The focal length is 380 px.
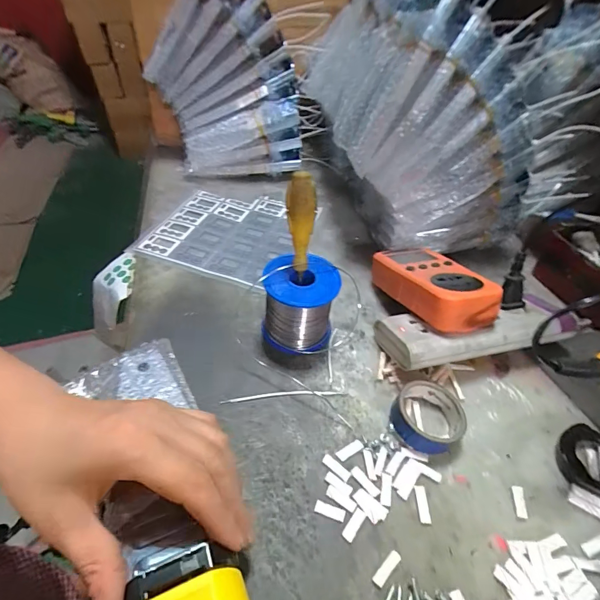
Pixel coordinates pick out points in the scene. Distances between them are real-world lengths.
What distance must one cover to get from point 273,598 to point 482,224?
399mm

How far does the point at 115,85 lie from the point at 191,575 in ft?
6.930

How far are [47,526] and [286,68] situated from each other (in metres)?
0.565

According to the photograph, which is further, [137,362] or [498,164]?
[498,164]

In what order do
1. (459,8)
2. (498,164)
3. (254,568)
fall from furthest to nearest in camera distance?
(498,164) → (459,8) → (254,568)

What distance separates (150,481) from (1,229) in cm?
206.5

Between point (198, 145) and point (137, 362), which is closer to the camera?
point (137, 362)

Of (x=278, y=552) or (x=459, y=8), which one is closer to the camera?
(x=278, y=552)

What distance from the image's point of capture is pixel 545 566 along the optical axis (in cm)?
23.3

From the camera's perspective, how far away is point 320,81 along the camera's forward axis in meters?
0.540

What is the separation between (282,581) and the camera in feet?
0.715

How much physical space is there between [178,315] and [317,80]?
16.25 inches

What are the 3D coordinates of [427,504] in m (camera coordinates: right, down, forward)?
(0.086, 0.137, 0.253)

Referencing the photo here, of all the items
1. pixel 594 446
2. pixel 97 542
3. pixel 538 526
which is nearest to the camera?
pixel 97 542

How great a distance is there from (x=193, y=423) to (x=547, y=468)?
10.20 inches

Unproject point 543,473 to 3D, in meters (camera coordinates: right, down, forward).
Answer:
(0.180, 0.128, 0.278)

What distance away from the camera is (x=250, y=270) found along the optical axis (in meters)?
0.408

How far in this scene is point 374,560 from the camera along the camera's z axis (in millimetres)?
229

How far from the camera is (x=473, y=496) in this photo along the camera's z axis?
0.860 ft

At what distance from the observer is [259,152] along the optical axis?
52.8 centimetres

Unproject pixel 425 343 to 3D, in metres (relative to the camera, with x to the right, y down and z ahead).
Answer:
(0.101, 0.035, 0.305)

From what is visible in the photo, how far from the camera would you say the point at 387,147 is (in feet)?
1.235

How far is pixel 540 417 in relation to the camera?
311 millimetres
